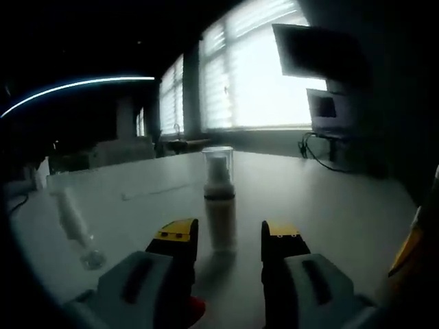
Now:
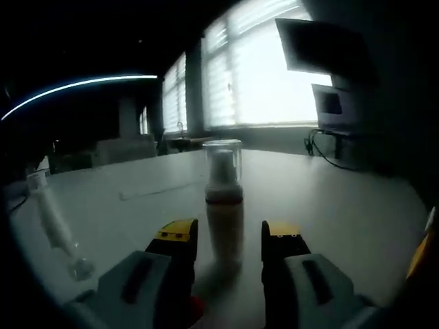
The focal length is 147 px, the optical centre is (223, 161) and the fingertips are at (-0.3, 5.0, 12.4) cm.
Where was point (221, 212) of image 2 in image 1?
[218, 211]
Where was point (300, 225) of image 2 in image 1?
[295, 225]
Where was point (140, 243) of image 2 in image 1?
[141, 243]
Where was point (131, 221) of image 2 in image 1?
[133, 220]
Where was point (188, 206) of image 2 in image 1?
[187, 206]
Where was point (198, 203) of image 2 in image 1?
[197, 203]
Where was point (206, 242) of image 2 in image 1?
[204, 239]
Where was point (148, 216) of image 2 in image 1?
[149, 216]
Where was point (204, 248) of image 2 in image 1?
[203, 247]
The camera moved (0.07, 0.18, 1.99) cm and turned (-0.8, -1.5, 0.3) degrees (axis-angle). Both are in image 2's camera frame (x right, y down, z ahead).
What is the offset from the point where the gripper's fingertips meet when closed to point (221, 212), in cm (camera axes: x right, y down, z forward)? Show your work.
Same point in image 1: (218, 211)
Lens distortion: small
Corrected for the turn = (218, 211) rotated by (0.8, 1.5, -0.3) degrees = (222, 209)
Disparity in y = 209 − 212 = -3 px, too small to triangulate
Depth ≈ 11.0 cm
Right of the camera ≈ -0.2 cm
Down from the camera ≈ 4.1 cm
From the fingertips = (right, down, depth) − fingertips = (-0.2, 4.1, 11.0) − (-0.3, 5.0, 12.4) = (0.1, -0.9, -1.4) cm
If I closed now, would that point be between the fingertips? yes
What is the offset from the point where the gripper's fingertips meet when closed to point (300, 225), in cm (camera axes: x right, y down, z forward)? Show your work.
Same point in image 1: (295, 225)
Lens distortion: too large to triangulate
Depth ≈ 18.3 cm
Right of the camera ≈ 11.7 cm
Down from the camera ≈ 9.6 cm
From the fingertips = (right, down, depth) − fingertips = (11.7, 9.6, 18.3) − (-0.3, 5.0, 12.4) = (12.0, 4.6, 5.9) cm
If I closed now, would that point be between the fingertips? no
